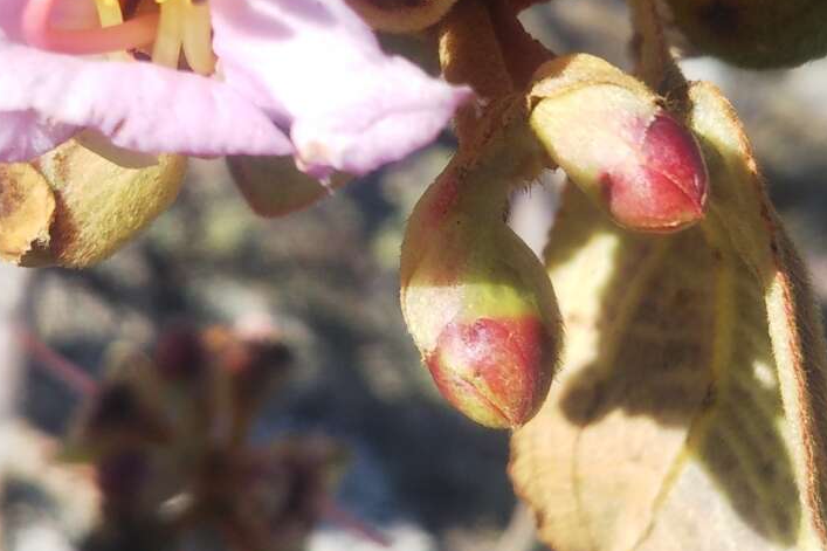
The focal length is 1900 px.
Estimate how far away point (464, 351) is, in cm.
10.7
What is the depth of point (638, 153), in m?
0.105
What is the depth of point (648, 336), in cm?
13.3
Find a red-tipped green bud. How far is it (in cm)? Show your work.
Position in the image: (479, 300)
Opposite edges: (447, 167), (510, 428)
Apparent span = √((510 − 447)² + (428 − 167)²) = 268 px
Actual span ≈ 1.5 cm
Depth = focal length × actual span / apparent span = 1900 × 1.5 / 268 = 10.6 cm
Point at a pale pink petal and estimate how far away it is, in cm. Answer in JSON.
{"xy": [56, 96], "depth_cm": 9.7}
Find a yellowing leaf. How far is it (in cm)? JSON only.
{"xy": [704, 457], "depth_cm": 13.0}
